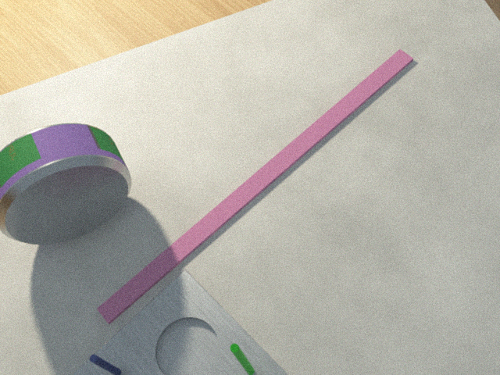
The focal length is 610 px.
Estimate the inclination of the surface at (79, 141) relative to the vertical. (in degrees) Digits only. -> 51
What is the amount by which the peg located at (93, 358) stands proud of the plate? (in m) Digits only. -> 0.041
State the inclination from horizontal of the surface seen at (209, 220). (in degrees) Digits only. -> 0
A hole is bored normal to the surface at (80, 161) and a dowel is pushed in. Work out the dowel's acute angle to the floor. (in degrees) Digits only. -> 36
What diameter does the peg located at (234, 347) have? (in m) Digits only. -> 0.004
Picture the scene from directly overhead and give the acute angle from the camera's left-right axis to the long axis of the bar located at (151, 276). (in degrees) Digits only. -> 42
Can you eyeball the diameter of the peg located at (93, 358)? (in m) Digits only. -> 0.004
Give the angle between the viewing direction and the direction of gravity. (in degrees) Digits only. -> 28
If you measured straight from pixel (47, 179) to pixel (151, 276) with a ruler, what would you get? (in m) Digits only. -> 0.093
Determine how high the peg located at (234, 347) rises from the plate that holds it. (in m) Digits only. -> 0.061
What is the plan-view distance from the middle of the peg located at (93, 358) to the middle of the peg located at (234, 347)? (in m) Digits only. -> 0.080
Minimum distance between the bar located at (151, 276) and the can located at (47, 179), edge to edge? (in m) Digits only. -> 0.041
